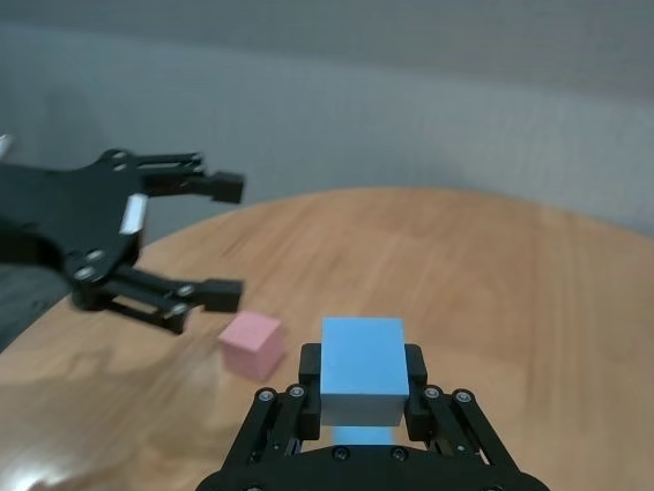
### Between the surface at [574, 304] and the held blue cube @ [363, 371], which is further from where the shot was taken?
The surface at [574, 304]

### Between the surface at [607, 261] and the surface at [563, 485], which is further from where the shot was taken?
The surface at [607, 261]

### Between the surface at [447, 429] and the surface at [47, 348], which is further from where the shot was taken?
The surface at [47, 348]

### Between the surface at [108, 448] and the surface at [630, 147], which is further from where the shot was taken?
The surface at [630, 147]

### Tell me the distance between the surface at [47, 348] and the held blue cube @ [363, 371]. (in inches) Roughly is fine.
Approximately 11 inches

